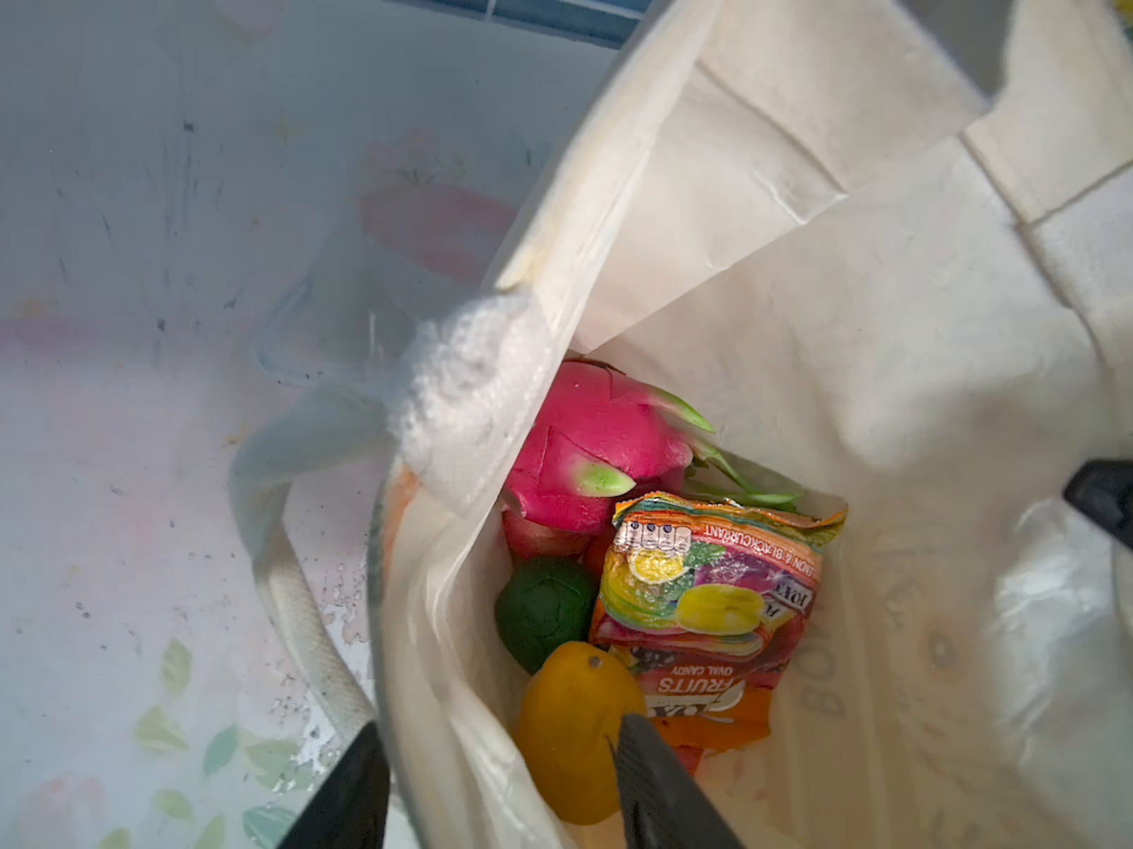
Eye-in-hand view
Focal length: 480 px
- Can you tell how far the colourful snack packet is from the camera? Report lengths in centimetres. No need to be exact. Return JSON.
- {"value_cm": 23}
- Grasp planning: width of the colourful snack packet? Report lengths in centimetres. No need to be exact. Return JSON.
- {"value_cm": 10}
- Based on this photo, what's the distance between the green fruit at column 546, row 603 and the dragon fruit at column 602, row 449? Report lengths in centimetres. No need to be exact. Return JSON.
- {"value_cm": 8}
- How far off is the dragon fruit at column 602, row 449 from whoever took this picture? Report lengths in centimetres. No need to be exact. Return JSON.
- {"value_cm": 23}
